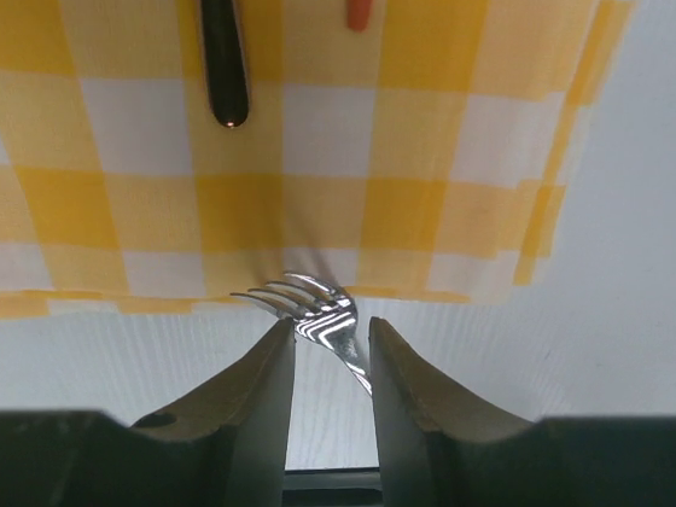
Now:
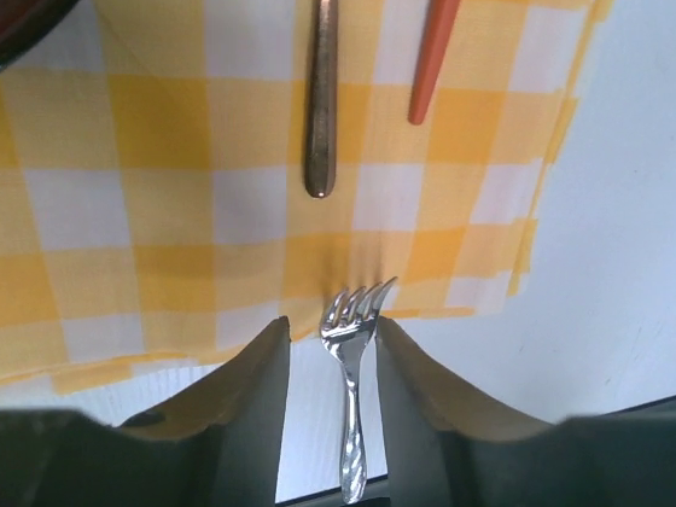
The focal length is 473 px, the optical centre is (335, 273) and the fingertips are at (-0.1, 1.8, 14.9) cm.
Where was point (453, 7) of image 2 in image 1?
out of view
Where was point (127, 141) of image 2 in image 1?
out of view
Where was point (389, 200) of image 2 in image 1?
[329, 138]
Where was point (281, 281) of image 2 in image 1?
[196, 228]
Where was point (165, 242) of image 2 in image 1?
[50, 164]
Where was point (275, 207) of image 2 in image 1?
[174, 134]
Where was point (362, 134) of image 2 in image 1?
[281, 42]
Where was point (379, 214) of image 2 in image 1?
[317, 155]
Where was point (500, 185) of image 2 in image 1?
[494, 127]
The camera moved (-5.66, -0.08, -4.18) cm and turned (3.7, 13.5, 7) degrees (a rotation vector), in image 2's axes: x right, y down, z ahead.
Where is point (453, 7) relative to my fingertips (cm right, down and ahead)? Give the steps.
Match in image 1: out of view, so can't triangulate
Estimated depth ≈ 13.9 cm
Right of the camera = (x − centre x) × depth / focal length = (453 − 335) × 13.9 / 473 = 3.5 cm
Down from the camera = (y − centre y) × depth / focal length = (7 − 273) × 13.9 / 473 = -7.8 cm
From the fingertips = (right, down, depth) − fingertips = (3.5, -7.8, 13.9) − (-0.1, 1.8, 14.9) = (3.6, -9.6, -1.0) cm
Between the fingers? no
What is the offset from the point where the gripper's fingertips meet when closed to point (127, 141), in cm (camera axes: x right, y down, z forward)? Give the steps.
Match in image 1: out of view, so can't triangulate
Estimated depth ≈ 13.1 cm
Right of the camera = (x − centre x) × depth / focal length = (127 − 335) × 13.1 / 473 = -5.8 cm
Down from the camera = (y − centre y) × depth / focal length = (141 − 273) × 13.1 / 473 = -3.7 cm
From the fingertips = (right, down, depth) − fingertips = (-5.8, -3.7, 13.1) − (-0.1, 1.8, 14.9) = (-5.7, -5.5, -1.8) cm
Between the fingers? no
